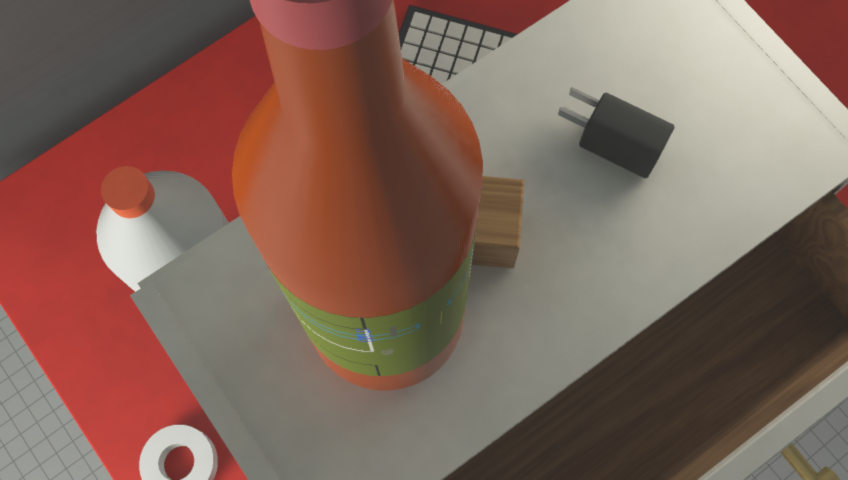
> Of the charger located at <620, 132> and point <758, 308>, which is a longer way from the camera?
point <758, 308>
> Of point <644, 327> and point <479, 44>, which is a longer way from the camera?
point <479, 44>
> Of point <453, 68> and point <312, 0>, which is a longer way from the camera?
point <453, 68>
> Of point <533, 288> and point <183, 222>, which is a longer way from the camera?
point <183, 222>
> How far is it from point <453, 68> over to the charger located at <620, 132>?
around 0.517 m
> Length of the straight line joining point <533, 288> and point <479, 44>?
around 0.549 m
